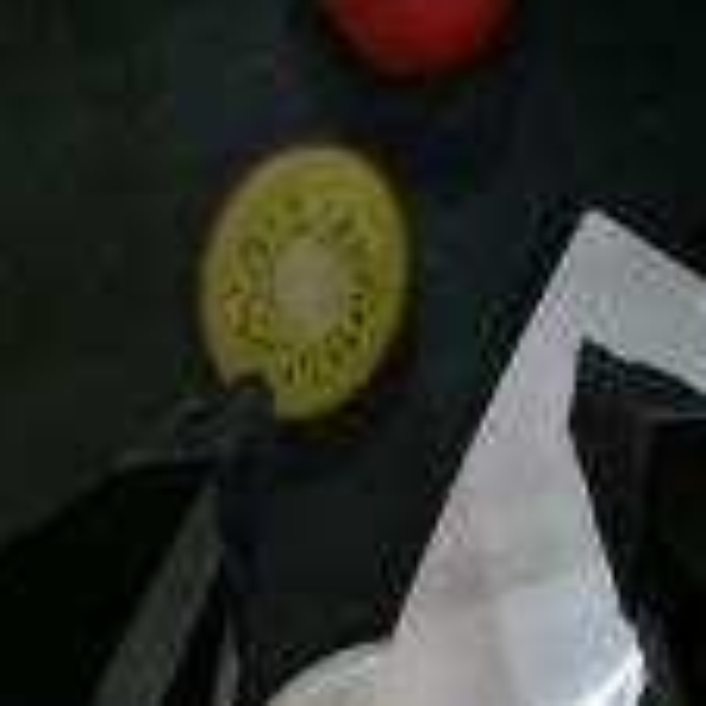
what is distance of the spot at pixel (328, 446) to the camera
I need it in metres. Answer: 0.271 metres
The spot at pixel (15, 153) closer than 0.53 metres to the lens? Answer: Yep
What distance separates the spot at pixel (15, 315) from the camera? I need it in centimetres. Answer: 27.8 centimetres
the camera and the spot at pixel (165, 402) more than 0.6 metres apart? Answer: Nope
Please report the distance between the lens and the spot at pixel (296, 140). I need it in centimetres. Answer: 27.5 centimetres
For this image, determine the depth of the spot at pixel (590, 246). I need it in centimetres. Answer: 25.8 centimetres
